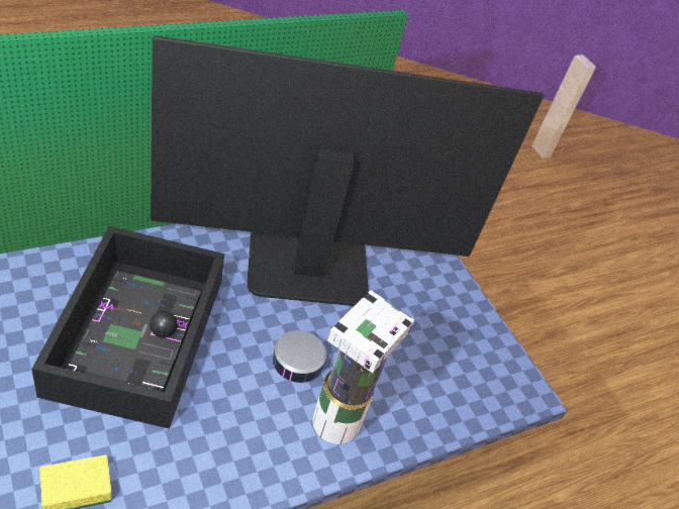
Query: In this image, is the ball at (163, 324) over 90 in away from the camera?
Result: no
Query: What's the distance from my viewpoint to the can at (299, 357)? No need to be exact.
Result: 46 in
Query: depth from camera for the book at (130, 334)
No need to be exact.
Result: 46 in
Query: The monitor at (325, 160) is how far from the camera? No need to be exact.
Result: 45 in
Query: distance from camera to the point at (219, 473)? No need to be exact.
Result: 42 in
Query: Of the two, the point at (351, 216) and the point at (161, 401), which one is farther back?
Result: the point at (351, 216)
